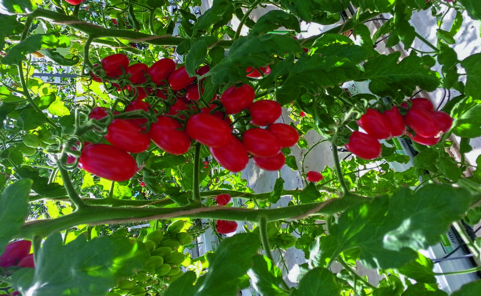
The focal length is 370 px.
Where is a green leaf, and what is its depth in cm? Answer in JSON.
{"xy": [399, 74], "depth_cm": 29.2}
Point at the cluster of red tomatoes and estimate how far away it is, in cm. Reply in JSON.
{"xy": [194, 127], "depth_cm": 26.1}
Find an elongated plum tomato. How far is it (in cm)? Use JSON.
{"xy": [108, 162], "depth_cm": 24.7}
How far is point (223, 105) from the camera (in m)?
0.287
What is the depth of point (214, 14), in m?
0.345
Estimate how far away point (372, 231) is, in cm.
20.6
